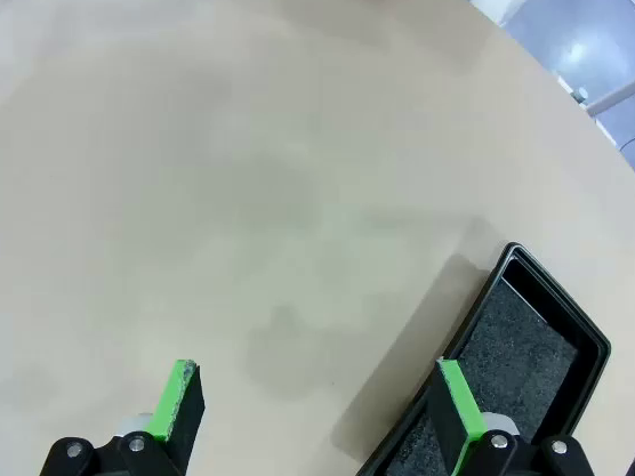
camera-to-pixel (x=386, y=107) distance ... 0.285 m
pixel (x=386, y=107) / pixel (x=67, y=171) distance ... 0.226 m
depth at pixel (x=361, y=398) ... 0.246 m
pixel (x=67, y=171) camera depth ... 0.234 m
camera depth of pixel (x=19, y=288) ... 0.215 m
